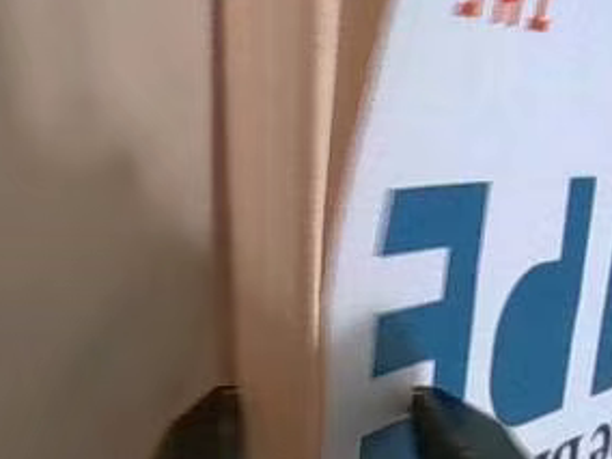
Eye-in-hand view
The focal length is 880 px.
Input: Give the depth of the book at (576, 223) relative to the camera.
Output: 13 centimeters
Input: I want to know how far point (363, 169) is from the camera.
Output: 9 centimeters
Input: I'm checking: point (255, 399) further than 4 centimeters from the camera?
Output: yep
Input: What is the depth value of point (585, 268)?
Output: 14 centimeters
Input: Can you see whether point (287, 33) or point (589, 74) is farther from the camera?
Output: point (589, 74)
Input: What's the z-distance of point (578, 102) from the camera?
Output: 13 centimeters
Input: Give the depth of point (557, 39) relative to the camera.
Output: 12 centimeters
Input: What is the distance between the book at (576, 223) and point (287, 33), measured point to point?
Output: 6 centimeters
